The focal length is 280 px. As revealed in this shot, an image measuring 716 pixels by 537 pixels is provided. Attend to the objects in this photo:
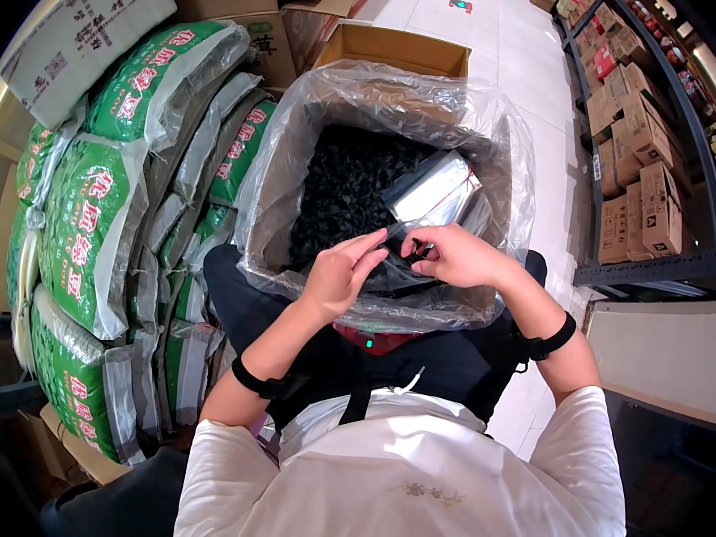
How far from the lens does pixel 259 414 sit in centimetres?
33.1

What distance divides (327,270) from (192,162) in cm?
49.9

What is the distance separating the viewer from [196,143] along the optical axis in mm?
536

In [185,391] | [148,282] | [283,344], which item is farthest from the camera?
[185,391]

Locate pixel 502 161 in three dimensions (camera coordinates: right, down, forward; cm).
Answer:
(29.0, -21.6, 46.8)

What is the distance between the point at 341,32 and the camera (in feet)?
2.025

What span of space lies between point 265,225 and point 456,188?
0.451m

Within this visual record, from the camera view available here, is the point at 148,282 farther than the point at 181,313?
No

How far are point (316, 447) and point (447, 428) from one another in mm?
171

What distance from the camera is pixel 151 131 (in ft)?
1.234

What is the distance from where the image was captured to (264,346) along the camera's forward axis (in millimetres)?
322

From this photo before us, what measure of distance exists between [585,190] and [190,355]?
1.882 meters

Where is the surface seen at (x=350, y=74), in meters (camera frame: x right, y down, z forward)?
(-0.018, -0.403, 0.468)

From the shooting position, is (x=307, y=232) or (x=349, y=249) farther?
(x=307, y=232)

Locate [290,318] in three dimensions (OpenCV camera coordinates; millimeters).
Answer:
(-84, 62, 328)

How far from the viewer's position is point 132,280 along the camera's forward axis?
1.540 ft

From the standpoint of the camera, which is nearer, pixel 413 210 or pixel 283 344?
pixel 283 344

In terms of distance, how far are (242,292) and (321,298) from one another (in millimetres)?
238

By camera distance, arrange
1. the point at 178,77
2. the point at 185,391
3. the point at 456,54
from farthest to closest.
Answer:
the point at 185,391 > the point at 456,54 > the point at 178,77

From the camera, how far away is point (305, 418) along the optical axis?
0.410 m

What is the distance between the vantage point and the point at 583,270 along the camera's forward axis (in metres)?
0.958

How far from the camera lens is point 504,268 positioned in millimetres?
283

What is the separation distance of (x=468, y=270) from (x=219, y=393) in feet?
1.160
